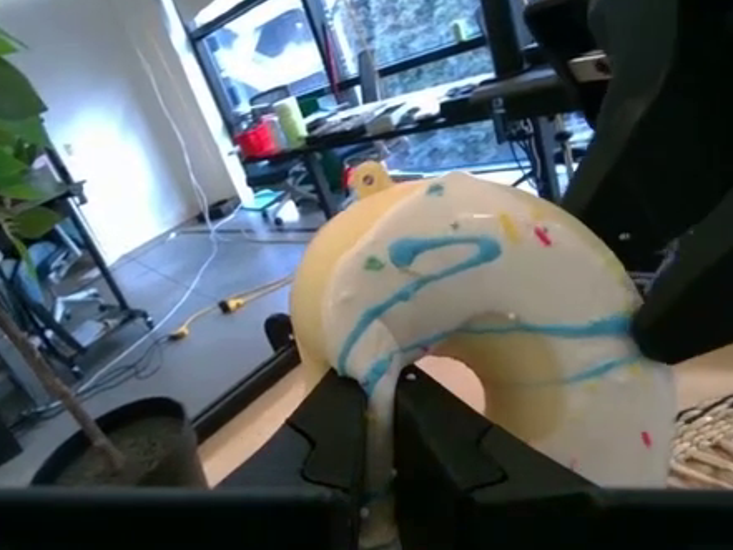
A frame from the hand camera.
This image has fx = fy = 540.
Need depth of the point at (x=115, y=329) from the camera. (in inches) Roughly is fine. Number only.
133
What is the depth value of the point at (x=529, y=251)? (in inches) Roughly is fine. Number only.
4
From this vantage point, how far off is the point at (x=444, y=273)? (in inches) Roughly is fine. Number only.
4
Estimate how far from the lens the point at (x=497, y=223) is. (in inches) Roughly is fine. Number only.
4
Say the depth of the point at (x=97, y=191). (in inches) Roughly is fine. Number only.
188
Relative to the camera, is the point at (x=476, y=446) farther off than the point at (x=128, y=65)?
No.
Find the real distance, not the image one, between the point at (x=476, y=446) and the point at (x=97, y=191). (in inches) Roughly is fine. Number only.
212
